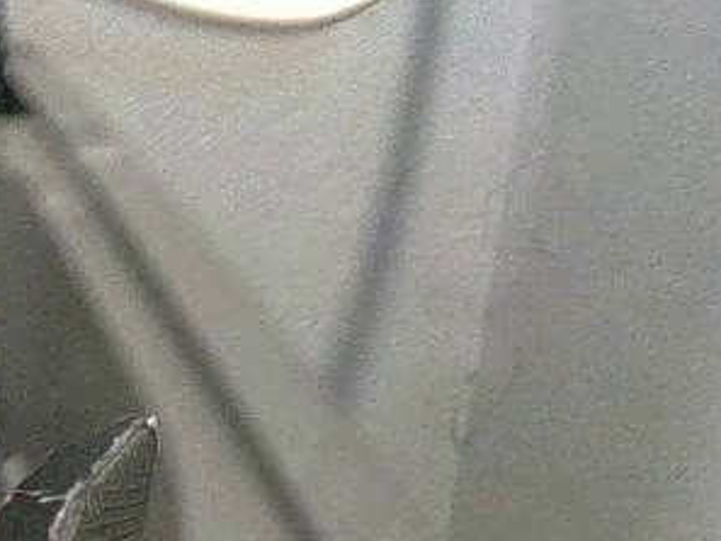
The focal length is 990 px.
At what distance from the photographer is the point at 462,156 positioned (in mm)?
663

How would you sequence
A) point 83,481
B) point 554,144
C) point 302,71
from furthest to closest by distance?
point 554,144 → point 302,71 → point 83,481

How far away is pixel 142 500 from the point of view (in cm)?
10.6

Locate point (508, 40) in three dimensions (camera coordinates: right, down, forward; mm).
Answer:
(93, -146, 640)

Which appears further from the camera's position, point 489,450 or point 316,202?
point 489,450

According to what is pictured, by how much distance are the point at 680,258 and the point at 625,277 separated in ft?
0.16

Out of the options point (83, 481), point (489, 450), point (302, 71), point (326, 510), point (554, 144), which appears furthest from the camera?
point (489, 450)

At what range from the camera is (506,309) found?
2.386 feet

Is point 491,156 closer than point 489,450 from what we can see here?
Yes

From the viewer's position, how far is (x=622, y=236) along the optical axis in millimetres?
623

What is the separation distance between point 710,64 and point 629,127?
2.77 inches

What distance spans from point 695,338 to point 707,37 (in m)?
0.17

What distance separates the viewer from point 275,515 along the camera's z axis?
18.2 centimetres

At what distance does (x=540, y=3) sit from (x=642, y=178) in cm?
13.1

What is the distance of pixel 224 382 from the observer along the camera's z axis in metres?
0.22

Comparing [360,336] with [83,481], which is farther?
[360,336]

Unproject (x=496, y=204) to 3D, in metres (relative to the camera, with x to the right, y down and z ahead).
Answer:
(0.094, -0.045, 0.694)

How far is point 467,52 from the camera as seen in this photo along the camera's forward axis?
63.0 cm

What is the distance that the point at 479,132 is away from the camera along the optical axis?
2.167ft

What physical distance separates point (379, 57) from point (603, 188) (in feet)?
0.54

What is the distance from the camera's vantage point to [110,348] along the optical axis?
24.5 cm

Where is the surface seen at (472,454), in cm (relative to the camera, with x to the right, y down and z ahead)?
(8.8, 14.7, 78.4)

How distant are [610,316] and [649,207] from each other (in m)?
0.08
